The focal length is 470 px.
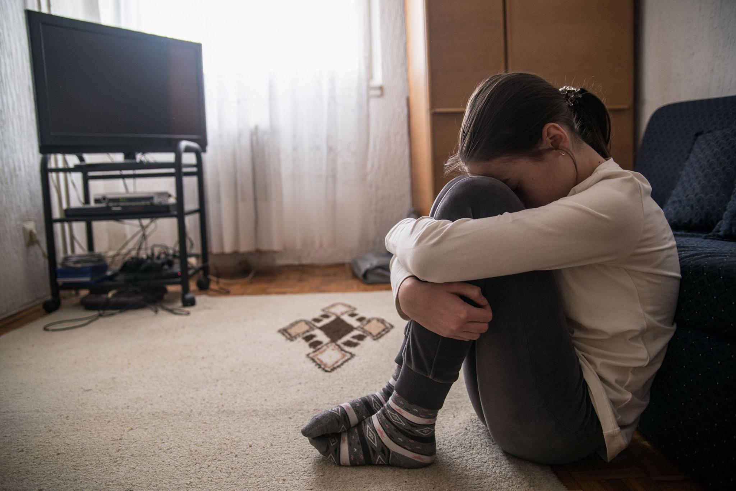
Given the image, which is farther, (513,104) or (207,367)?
(207,367)

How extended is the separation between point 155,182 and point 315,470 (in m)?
2.29

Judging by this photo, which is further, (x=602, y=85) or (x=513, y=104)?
(x=602, y=85)

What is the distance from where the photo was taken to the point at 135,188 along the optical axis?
8.64 ft

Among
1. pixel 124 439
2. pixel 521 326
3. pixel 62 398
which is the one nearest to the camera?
pixel 521 326

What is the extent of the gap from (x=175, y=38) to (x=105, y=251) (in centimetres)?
119

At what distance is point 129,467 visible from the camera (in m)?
0.86

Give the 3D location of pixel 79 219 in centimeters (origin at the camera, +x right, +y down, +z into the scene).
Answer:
(-117, -11, 193)

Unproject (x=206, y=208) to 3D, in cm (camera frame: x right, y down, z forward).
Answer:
(-90, -21, 265)

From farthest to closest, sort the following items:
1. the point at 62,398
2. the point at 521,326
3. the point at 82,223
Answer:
the point at 82,223, the point at 62,398, the point at 521,326

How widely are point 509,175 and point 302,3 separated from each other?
2255mm

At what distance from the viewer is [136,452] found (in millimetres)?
909

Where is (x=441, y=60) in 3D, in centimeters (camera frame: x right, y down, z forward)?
(32, -81, 206)

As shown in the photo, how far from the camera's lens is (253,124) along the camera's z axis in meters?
2.62

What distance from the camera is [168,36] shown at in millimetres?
2525

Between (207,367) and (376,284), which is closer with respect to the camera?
(207,367)

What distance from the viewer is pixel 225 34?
254 centimetres

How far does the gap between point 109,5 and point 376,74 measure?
4.89 feet

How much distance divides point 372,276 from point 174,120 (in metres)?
1.18

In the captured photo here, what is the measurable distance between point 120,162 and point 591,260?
2.05m

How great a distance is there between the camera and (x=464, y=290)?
694 mm

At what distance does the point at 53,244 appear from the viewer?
198cm

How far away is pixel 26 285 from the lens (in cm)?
202
